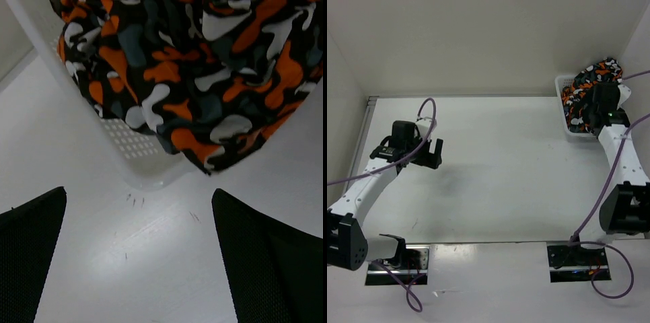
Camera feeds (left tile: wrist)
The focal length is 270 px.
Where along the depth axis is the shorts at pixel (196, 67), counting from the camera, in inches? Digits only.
10.2
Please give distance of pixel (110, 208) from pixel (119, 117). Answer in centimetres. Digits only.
16.1
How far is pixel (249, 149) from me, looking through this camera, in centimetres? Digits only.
21.7
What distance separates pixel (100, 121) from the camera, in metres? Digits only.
0.285
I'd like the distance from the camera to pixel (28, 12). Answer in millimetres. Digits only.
313
